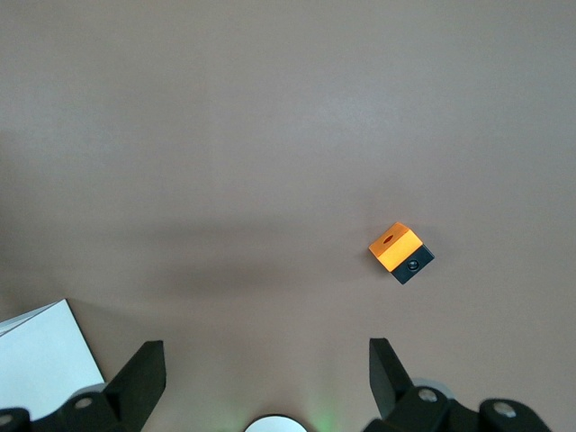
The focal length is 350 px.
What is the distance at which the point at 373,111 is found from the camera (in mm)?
600

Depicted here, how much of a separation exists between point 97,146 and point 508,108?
2.379ft

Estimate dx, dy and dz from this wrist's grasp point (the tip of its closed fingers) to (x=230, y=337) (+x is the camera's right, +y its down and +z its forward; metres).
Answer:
(-0.105, 0.173, 0.514)

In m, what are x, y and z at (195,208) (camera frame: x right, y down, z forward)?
(-0.172, -0.017, 0.636)

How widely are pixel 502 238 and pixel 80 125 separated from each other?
0.789 metres

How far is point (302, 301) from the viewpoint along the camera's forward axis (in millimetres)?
662

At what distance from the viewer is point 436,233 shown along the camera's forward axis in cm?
63.5

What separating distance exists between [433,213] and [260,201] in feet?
1.028

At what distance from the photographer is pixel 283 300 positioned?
26.09 inches

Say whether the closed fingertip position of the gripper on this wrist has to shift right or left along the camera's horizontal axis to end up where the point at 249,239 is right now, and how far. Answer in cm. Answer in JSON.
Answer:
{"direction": "left", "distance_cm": 6.4}

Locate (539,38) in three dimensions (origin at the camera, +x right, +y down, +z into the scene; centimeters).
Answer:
(41.5, -29.8, 57.5)

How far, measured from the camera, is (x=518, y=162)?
610 mm

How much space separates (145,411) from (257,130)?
531 millimetres

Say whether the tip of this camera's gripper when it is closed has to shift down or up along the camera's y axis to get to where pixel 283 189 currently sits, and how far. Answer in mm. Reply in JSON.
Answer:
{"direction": "up", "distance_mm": 110}

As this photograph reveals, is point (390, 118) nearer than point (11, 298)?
Yes

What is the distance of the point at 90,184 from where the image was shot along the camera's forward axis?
0.631 m

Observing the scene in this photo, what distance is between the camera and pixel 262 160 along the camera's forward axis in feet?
2.029

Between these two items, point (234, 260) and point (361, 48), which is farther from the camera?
point (234, 260)

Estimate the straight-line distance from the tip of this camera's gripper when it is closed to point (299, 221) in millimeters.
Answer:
476

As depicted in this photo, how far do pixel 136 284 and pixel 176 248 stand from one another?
10.9 centimetres

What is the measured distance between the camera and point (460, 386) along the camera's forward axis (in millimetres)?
686

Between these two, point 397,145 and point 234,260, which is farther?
point 234,260

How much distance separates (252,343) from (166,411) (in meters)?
0.239

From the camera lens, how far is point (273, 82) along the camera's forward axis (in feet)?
1.952

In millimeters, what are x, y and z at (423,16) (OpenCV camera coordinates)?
(221, -333, 572)
